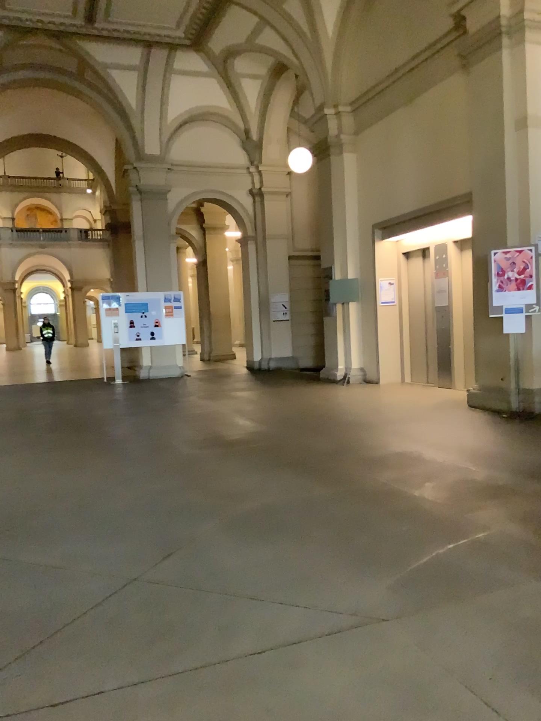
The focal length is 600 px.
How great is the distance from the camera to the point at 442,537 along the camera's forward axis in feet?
9.79

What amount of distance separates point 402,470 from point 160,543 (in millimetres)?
1948

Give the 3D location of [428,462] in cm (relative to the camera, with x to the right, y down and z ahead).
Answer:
(120, 82, 450)

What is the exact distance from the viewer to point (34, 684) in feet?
6.29

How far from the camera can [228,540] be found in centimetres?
311

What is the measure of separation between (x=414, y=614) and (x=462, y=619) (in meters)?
0.17

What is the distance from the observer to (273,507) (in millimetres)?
3648

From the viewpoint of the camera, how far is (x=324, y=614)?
2.29 m

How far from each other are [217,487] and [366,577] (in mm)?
1734

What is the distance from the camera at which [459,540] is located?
293cm

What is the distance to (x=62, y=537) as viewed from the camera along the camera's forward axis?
10.7 feet

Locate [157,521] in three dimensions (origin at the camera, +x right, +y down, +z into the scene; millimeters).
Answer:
(-647, 978, 3469)

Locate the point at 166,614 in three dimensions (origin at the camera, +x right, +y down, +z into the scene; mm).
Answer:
(-403, 1024, 2340)

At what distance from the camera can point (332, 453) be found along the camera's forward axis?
4941 mm

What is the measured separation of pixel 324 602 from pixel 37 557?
4.94 feet

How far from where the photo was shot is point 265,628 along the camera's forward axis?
2201mm
